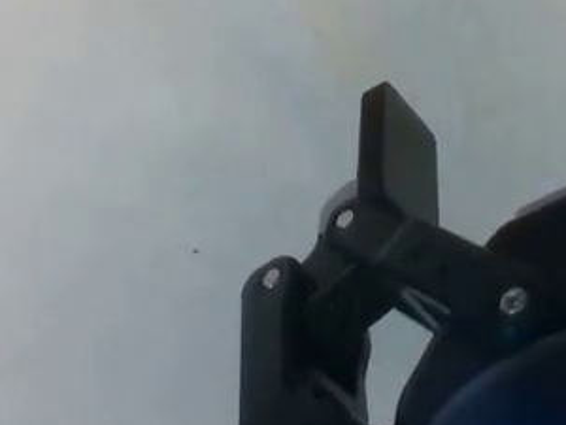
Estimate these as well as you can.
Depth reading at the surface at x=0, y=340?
~576 mm.
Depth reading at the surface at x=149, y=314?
~551 mm.
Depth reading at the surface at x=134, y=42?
~456 mm.
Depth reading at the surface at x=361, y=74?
~450 mm.
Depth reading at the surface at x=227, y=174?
~492 mm.
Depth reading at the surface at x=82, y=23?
~454 mm.
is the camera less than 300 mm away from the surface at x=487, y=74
Nope.
